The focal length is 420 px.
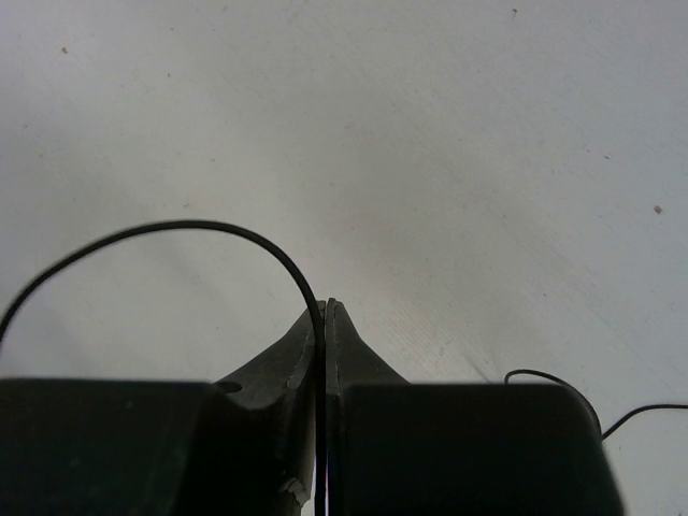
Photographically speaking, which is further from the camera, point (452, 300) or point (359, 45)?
point (359, 45)

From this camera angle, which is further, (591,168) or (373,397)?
(591,168)

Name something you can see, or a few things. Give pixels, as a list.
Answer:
- cord (161, 228)

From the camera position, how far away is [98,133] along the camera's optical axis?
0.366 meters

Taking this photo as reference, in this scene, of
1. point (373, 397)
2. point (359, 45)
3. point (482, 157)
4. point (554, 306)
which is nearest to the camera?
point (373, 397)

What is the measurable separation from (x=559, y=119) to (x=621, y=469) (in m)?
0.269

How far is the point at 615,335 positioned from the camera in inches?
12.16

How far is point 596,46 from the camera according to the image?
0.355 metres

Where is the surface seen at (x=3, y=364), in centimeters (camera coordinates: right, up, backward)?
(-27.1, -8.0, -33.1)

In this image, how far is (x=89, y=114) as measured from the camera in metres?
0.371

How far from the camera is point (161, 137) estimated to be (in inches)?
14.25

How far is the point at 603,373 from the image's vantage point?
304mm

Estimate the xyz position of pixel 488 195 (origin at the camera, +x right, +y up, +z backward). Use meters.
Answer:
(0.115, 0.056, -0.336)

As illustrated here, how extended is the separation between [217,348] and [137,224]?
126 millimetres

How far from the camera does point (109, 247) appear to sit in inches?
13.58

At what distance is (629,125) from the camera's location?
0.340 m

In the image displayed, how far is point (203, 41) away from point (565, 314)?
385mm

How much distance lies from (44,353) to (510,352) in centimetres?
36.2
